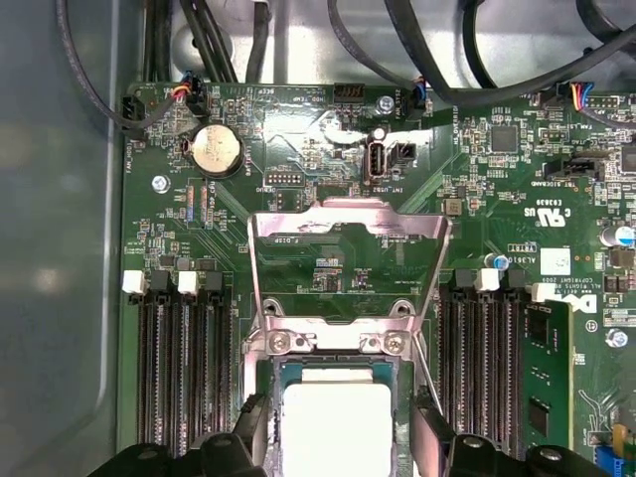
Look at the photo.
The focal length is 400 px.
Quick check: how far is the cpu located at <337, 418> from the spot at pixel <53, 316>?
Close to 10.9 centimeters.
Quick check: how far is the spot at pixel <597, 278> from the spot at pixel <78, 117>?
Close to 21.7 centimeters.
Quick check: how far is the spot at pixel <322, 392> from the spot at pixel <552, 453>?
Close to 8.6 centimeters.
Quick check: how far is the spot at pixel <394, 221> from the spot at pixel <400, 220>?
Close to 0.3 centimeters.
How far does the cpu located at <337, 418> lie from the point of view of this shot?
I'd estimate 15.7 centimeters.
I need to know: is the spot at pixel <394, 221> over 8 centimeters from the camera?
yep
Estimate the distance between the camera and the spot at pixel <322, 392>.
It's 15.7 centimeters away.
